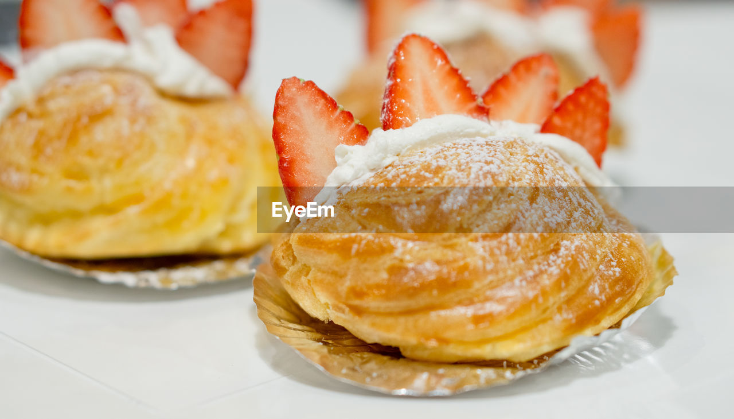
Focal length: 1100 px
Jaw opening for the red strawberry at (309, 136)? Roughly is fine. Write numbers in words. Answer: Two centimetres.
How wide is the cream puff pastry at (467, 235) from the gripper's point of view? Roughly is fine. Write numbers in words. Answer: Nine centimetres.
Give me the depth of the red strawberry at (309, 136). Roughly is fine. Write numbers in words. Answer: Twenty-six centimetres.
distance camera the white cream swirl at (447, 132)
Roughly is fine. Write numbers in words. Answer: Twenty-five centimetres.
